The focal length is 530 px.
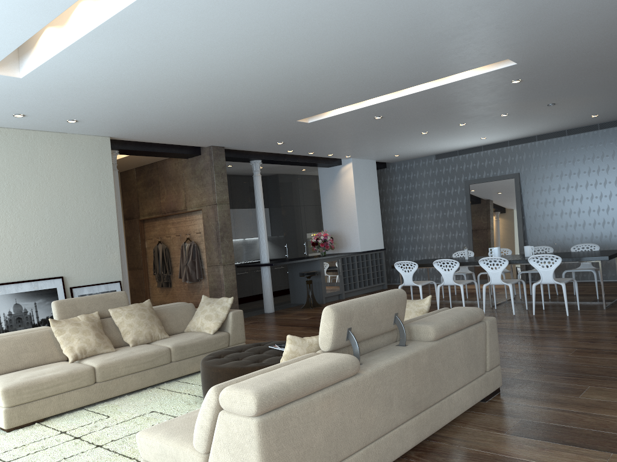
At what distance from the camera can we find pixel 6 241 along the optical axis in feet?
20.8

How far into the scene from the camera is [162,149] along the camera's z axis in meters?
8.40

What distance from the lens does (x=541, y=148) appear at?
426 inches

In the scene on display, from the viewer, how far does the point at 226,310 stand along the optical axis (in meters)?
5.99

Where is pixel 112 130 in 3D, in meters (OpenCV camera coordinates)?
(-2.60, -1.33, 7.10)

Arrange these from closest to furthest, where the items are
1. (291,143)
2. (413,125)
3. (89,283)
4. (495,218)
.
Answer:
(89,283), (413,125), (291,143), (495,218)

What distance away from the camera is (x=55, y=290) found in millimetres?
6676

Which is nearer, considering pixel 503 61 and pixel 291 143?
pixel 503 61

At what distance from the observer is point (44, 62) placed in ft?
14.6

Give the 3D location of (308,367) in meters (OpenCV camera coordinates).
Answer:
(0.00, 0.67, 2.62)

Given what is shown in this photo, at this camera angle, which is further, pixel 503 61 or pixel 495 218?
pixel 495 218

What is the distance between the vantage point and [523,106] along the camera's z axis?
7.98 meters

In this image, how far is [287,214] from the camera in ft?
43.7

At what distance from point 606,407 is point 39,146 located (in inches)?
260

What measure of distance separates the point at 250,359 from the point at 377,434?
1.85 meters

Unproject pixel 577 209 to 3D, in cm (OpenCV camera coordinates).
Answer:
(525, -43, 1043)

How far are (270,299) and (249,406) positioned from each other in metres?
7.81

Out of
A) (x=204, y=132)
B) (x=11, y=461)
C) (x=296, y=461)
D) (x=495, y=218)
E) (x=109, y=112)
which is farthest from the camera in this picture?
(x=495, y=218)

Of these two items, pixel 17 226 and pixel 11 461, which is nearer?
pixel 11 461

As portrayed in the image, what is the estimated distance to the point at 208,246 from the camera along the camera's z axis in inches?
352

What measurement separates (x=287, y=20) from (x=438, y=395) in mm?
2902

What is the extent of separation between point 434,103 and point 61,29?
4.72 meters

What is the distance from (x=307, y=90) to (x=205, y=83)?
1202 millimetres
